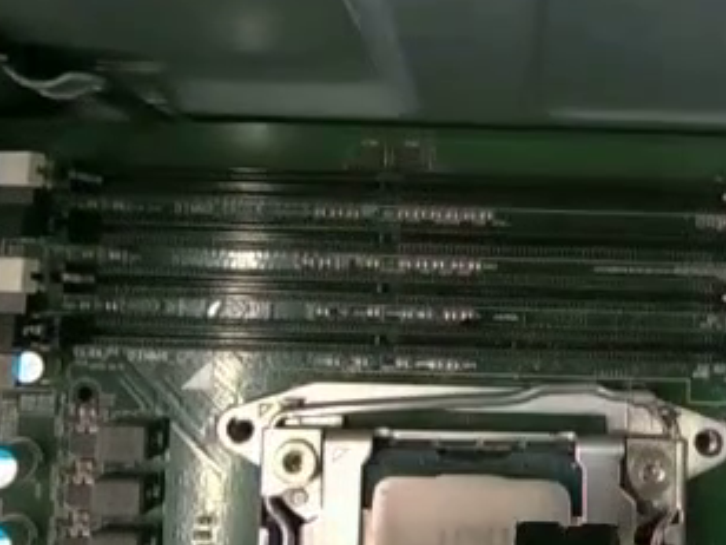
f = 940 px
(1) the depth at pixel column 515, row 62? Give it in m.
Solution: 0.148 m
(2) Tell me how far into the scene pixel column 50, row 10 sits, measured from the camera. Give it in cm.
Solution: 14.7 cm
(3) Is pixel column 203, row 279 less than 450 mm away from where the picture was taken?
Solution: yes
